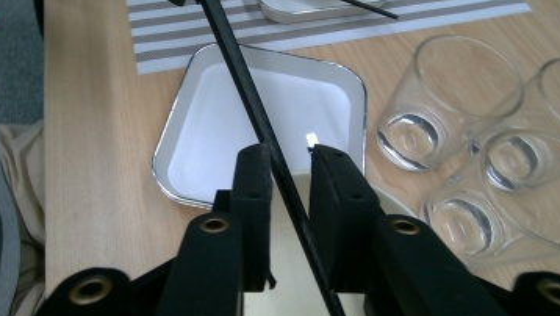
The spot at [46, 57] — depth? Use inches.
Around 11.5 in.
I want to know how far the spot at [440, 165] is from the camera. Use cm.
Around 29.0 cm.
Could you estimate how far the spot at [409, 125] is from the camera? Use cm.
Around 24.6 cm.
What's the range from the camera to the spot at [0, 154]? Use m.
Around 0.309 m.
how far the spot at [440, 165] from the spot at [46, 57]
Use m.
Around 0.355 m.
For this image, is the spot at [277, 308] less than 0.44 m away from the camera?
Yes.
